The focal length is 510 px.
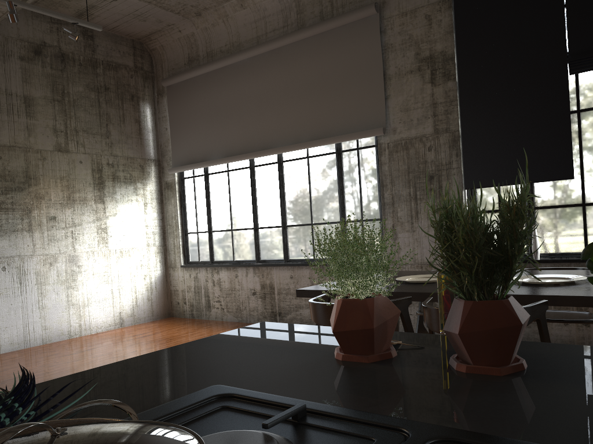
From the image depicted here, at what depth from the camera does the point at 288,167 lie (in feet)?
26.8

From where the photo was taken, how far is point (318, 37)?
7.51m

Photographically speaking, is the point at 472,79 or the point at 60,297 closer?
the point at 472,79

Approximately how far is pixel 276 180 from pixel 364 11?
2828 mm

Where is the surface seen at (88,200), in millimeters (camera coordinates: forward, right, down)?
(8660, -3513, -636)

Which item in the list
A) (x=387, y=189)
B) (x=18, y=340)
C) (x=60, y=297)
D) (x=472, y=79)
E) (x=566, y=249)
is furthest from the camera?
(x=60, y=297)

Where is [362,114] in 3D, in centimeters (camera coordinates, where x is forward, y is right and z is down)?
(714, 92, -173)

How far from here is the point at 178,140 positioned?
951cm

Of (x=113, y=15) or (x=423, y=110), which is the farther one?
(x=113, y=15)

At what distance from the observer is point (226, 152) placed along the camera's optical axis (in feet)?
28.8

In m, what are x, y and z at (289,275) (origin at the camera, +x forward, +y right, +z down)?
(8.13, -0.11, 0.59)

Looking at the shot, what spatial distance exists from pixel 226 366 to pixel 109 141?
885 centimetres

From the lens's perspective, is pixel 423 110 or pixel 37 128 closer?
pixel 423 110

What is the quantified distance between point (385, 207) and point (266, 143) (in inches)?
92.6

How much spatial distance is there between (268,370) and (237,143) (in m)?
7.93

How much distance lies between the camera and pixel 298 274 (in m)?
8.02

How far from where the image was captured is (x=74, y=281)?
27.6 ft

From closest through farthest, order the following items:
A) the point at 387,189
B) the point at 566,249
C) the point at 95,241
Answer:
the point at 566,249 < the point at 387,189 < the point at 95,241

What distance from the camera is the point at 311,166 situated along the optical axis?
7.89 m

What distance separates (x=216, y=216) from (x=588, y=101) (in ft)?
19.6

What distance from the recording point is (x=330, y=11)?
24.3 ft

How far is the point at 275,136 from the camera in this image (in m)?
8.10

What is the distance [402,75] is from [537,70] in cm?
167
